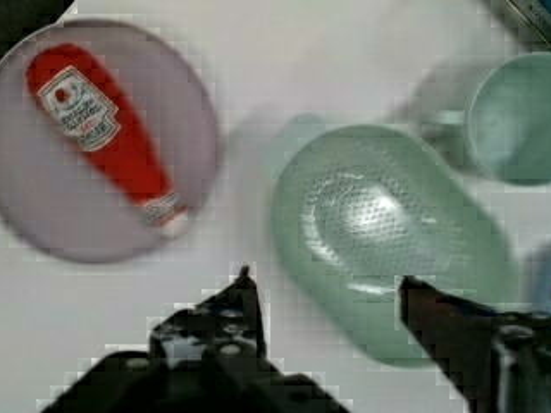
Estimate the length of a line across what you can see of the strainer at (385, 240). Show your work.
True size ≈ 17.9 cm
Opposite edges: (315, 300), (455, 183)
Size in pixels = √((455 − 315)² + (300 − 183)²) = 182 px
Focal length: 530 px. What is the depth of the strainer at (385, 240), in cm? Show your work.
Distance from the camera = focal length × true size ÷ size in pixels = 530 × 17.9 ÷ 182 = 52.1 cm
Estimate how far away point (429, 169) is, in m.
0.52
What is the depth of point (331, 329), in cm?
55.9
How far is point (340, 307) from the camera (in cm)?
53.3
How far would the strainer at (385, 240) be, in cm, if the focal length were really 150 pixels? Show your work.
Distance from the camera = focal length × true size ÷ size in pixels = 150 × 17.9 ÷ 182 = 14.8 cm
